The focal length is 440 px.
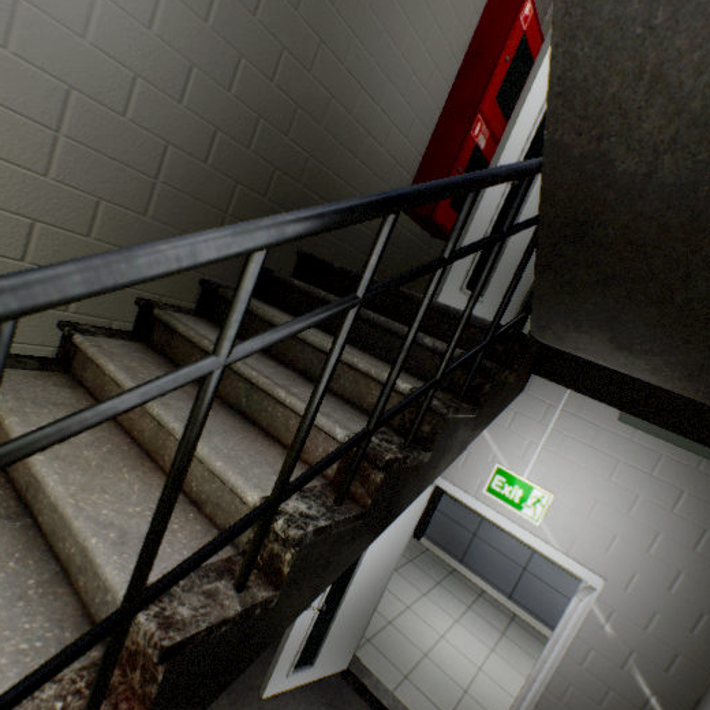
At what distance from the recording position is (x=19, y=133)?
1497 mm

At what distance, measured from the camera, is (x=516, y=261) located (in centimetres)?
349

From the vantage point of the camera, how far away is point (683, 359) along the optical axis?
1487 mm

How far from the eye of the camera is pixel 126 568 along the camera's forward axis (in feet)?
3.08

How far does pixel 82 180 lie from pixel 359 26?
1740mm

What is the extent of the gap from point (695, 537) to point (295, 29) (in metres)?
3.89

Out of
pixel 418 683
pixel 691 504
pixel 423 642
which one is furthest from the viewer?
pixel 423 642

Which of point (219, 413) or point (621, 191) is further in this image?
point (219, 413)

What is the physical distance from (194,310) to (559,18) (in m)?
1.91

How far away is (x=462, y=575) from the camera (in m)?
6.86

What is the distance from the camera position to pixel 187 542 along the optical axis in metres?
1.10

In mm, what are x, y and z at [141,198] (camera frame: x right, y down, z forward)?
(-943, -684, 1896)

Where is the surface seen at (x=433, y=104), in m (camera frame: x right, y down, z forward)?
(0.56, -1.79, 3.22)

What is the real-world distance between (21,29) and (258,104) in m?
0.99

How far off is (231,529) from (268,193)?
197 cm

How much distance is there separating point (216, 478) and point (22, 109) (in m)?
1.44

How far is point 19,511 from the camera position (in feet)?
3.91

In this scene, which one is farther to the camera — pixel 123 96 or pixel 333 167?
pixel 333 167

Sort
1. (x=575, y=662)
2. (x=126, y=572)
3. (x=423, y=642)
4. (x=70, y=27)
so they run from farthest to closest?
(x=423, y=642), (x=575, y=662), (x=70, y=27), (x=126, y=572)

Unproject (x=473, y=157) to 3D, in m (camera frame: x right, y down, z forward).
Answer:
(0.88, -1.48, 3.38)

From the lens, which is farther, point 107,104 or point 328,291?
point 328,291

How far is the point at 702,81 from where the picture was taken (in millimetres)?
914

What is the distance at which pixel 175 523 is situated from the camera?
1.15m
